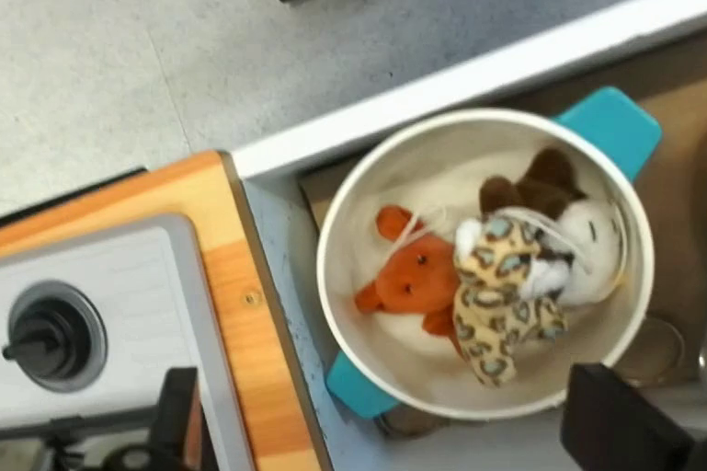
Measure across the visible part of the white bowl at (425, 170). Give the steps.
True span ≈ 12.3 cm
Edge pixels: (352, 362), (615, 165)
Span in the image = √((615 − 352)² + (362 − 165)²) = 329 px
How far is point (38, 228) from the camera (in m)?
0.292
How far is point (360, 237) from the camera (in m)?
0.304
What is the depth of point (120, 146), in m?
0.927
